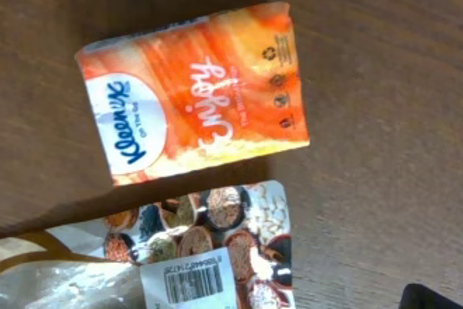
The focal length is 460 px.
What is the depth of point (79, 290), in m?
0.197
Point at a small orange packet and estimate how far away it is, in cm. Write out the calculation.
Pixel: (192, 82)
Edges: (95, 116), (297, 71)
Span in pixels = sqrt((297 - 95)^2 + (116 - 71)^2) = 207 px
Actual span ≈ 7.2 cm
Depth = focal length * actual span / span in pixels = 460 * 7.2 / 207 = 16.0 cm
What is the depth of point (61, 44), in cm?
18.3
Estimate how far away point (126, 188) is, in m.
0.200
